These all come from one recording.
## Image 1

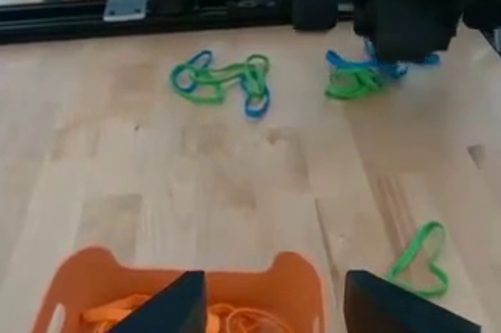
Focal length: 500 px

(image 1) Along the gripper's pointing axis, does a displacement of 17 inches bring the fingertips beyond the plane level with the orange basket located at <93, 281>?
yes
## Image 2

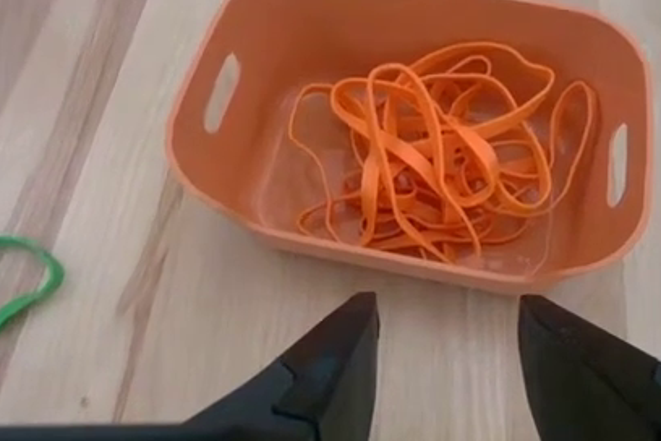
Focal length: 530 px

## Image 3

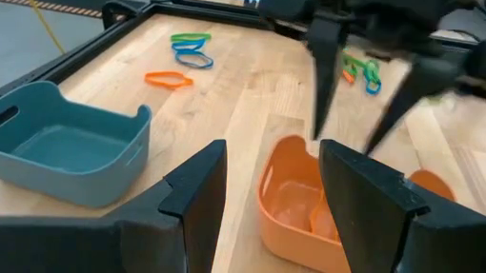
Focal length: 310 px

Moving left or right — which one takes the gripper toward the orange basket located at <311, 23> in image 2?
left
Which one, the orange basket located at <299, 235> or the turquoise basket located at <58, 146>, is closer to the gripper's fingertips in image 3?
orange basket
